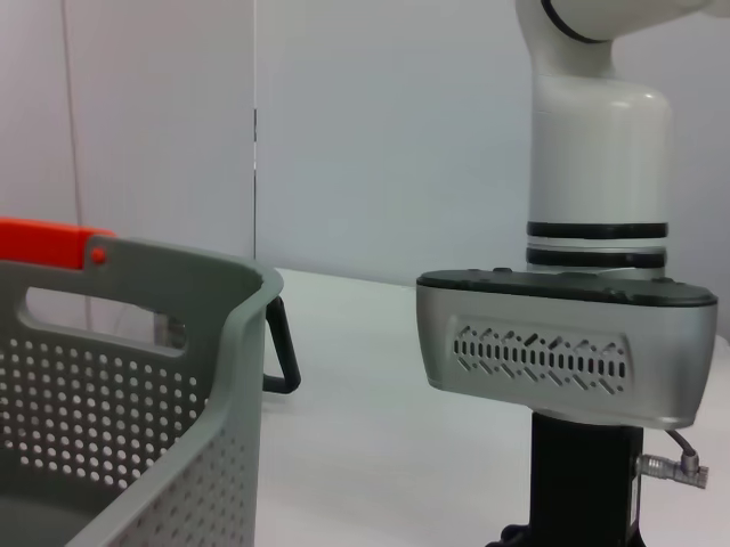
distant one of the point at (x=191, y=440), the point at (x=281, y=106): The point at (x=281, y=106)
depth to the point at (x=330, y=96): 87.2 cm
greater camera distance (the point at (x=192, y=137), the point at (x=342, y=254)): The point at (x=342, y=254)
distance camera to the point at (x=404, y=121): 85.6 cm
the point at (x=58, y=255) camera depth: 39.8 cm
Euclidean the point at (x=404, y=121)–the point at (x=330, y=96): 9.9 cm
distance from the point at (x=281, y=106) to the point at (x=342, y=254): 20.8 cm
